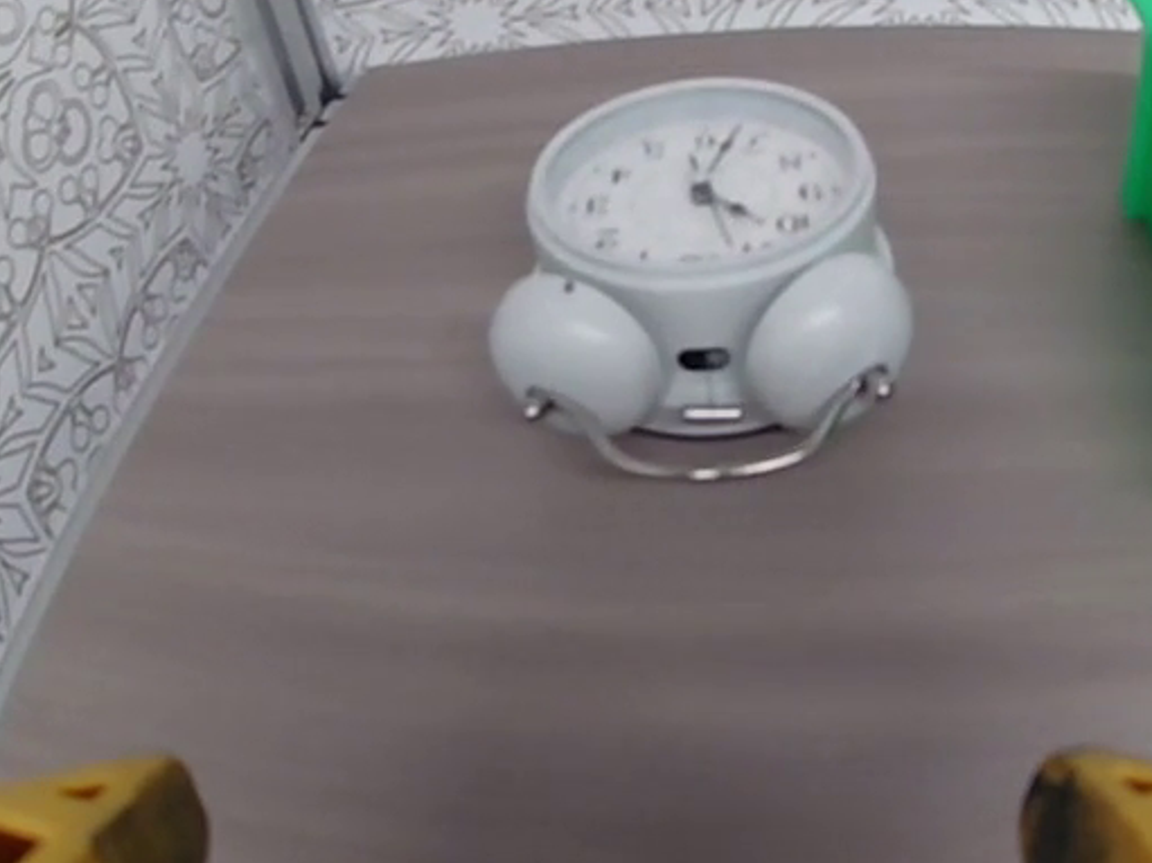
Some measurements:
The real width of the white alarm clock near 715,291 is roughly 9.4 centimeters.
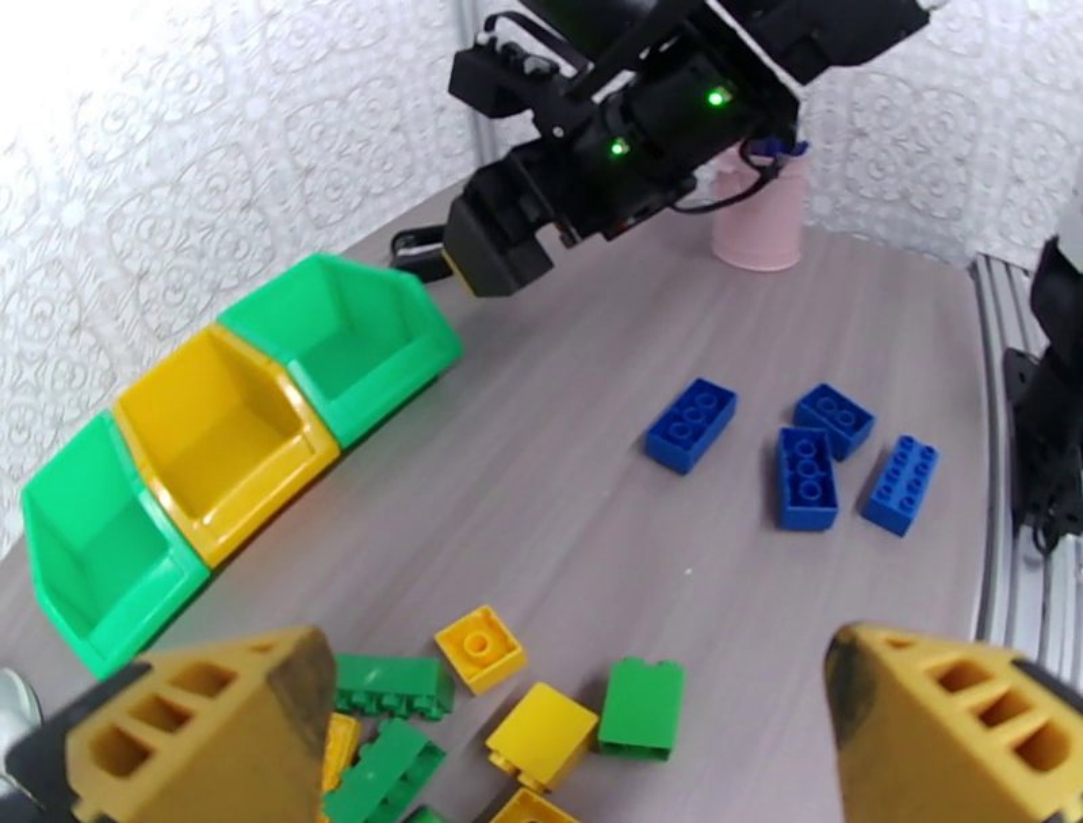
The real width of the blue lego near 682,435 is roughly 3.6 centimeters.
